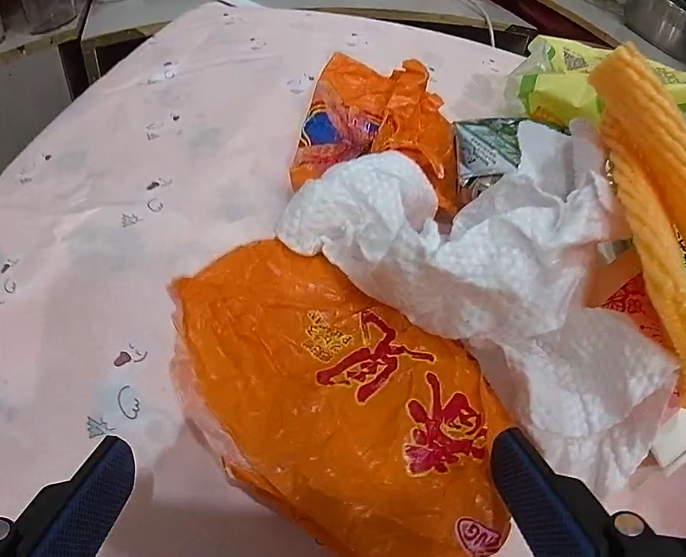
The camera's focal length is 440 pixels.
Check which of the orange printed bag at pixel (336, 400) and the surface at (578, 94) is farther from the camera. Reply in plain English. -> Given the orange printed bag at pixel (336, 400) and the surface at (578, 94), the farther one from the lens is the surface at (578, 94).
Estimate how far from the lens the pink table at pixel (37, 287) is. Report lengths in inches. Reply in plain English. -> The range from the camera to the pink table at pixel (37, 287) is 6.4in.
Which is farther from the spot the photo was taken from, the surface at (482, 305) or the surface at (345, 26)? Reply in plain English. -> Between the surface at (345, 26) and the surface at (482, 305), the one that lies farther from the camera is the surface at (345, 26).
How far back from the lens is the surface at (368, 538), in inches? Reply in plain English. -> The range from the camera to the surface at (368, 538) is 3.8in.
